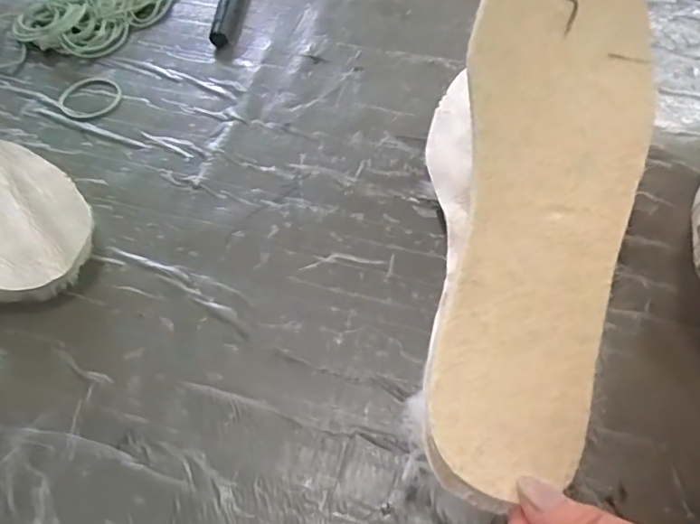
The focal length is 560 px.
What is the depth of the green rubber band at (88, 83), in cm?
39.9
